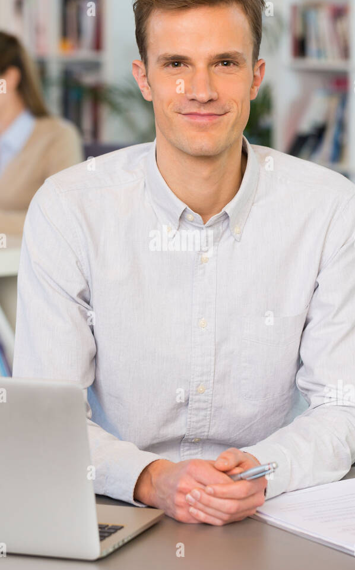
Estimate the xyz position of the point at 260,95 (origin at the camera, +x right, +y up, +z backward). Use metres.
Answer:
(0.41, 0.93, -5.18)

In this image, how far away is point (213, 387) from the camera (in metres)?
1.76

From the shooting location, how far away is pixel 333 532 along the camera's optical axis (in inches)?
51.6

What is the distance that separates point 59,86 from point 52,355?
4.25 metres

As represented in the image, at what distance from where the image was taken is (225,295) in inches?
69.7

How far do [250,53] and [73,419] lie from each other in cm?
83

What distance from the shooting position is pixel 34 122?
4.17 m

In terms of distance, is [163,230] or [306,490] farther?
[163,230]

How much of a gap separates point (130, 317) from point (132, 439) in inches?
8.3

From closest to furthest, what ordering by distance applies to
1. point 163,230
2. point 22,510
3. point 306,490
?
point 22,510 < point 306,490 < point 163,230

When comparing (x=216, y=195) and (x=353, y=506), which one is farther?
(x=216, y=195)

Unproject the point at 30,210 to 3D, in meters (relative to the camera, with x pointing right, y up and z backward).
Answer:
(-0.25, 0.13, -1.82)

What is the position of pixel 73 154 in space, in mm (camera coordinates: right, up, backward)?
(-400, 505, -4080)

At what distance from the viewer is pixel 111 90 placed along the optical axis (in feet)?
17.6

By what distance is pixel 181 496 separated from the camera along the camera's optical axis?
4.56 feet

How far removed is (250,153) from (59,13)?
404 cm

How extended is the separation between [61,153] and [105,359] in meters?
2.42

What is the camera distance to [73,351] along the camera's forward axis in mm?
1694

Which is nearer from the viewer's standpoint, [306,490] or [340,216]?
[306,490]

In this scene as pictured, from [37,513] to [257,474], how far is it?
1.01ft

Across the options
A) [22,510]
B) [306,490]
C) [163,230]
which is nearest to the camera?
[22,510]

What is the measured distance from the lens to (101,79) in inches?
219

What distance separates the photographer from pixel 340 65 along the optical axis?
15.7 ft
